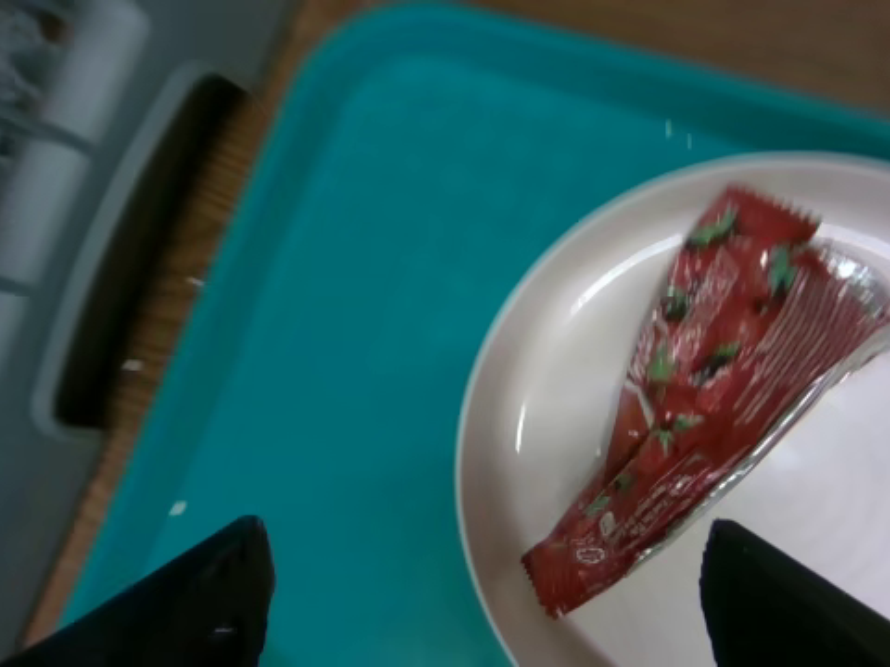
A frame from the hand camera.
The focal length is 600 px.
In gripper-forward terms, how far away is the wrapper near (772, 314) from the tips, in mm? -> Estimated 89 mm.
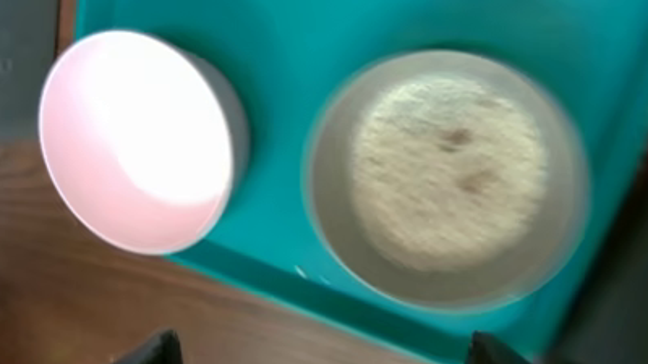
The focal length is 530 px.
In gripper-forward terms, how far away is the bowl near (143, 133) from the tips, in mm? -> Estimated 212 mm.
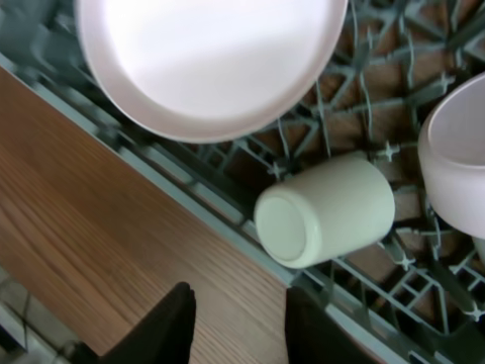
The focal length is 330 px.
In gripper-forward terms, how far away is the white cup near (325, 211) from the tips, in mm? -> Estimated 110 mm.
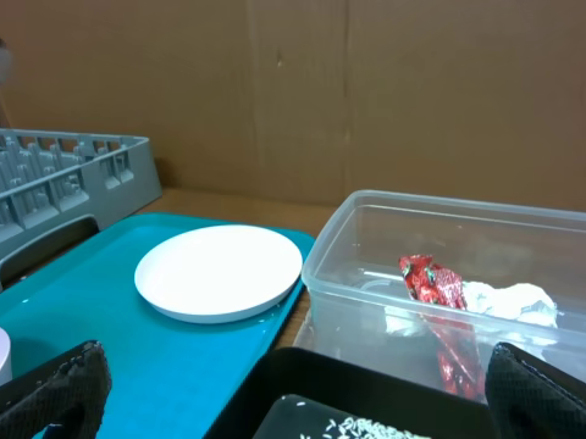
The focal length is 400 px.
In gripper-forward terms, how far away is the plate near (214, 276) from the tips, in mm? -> Estimated 314 mm.
